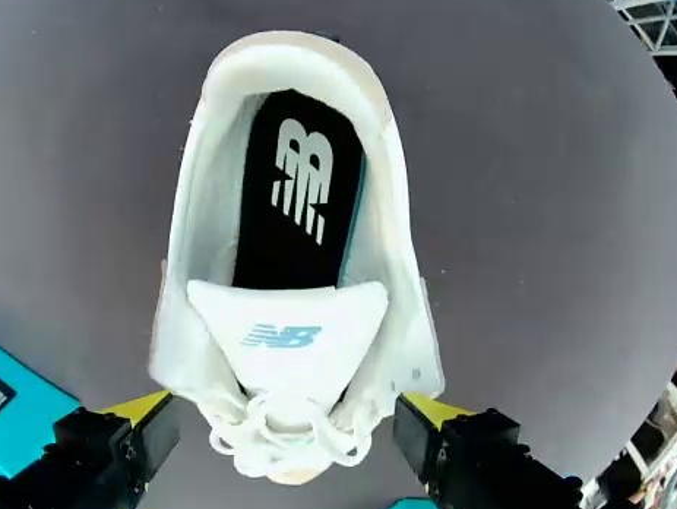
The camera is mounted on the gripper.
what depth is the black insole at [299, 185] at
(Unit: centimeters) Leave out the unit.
14.7
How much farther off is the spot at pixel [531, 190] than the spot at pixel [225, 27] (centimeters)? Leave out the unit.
4.3
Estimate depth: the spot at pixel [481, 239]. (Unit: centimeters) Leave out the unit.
20.4
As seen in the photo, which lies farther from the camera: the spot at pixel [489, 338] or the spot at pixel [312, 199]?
spot at pixel [489, 338]
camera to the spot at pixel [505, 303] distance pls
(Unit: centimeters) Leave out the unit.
22.0
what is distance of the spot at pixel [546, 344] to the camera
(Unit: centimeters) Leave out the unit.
23.6
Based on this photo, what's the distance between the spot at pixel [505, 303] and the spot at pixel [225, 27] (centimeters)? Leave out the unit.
28.2
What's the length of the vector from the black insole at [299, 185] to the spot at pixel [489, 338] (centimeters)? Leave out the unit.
19.4
